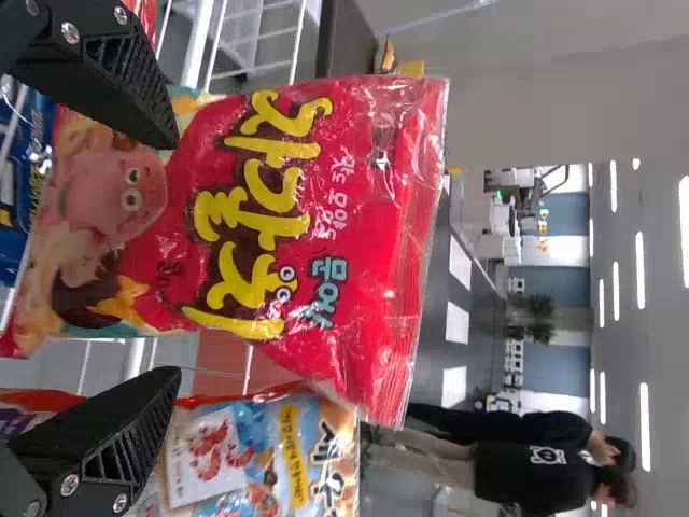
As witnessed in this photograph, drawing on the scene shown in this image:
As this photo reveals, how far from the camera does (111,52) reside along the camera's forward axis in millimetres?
112

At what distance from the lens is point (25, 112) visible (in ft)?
0.688

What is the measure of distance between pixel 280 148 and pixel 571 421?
10.657 feet

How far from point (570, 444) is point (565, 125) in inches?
84.48

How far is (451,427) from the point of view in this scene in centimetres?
318.2

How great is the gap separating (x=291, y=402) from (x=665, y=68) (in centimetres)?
153.6

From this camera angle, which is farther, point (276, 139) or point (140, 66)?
point (276, 139)

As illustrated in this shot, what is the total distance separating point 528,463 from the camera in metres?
2.577

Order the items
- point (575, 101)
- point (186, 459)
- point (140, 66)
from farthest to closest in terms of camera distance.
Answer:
point (575, 101) → point (186, 459) → point (140, 66)

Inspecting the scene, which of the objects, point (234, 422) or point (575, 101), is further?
point (575, 101)

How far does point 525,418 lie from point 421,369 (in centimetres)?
138.4

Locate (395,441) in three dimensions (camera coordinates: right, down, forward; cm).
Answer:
(33.8, 135.1, 307.9)

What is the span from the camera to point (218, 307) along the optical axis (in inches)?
6.85

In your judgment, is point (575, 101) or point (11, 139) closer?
point (11, 139)

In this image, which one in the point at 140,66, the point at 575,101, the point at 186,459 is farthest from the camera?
the point at 575,101

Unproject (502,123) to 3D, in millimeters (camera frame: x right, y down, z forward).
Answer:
(576, -501, 1591)

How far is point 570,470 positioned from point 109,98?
9.916 feet

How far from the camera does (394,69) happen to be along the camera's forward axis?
1.167 meters

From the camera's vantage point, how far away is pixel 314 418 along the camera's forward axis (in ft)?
0.650

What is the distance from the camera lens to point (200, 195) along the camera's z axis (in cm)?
18.8

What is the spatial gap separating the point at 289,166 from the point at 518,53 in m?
1.399

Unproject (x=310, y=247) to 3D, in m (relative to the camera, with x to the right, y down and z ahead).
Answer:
(-0.016, -0.004, 0.182)

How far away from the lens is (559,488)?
2.442 m
